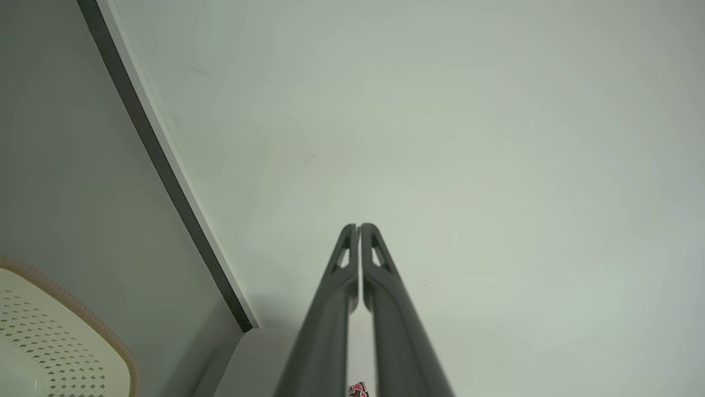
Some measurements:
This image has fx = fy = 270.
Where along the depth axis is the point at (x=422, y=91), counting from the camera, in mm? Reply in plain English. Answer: In this image, the depth of the point at (x=422, y=91) is roughly 518 millimetres.
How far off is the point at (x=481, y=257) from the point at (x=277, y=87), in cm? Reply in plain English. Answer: The distance separating the point at (x=277, y=87) and the point at (x=481, y=257) is roughly 62.7 centimetres.
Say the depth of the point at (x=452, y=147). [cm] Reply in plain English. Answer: The estimated depth of the point at (x=452, y=147) from the camera is 56.5 centimetres.
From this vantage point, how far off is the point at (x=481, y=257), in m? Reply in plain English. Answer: Measured from the camera, the point at (x=481, y=257) is 0.694 metres away.
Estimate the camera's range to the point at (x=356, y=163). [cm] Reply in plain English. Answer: From the viewpoint of this photo, the point at (x=356, y=163) is 59.1 centimetres away.
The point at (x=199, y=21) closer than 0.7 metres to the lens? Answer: yes
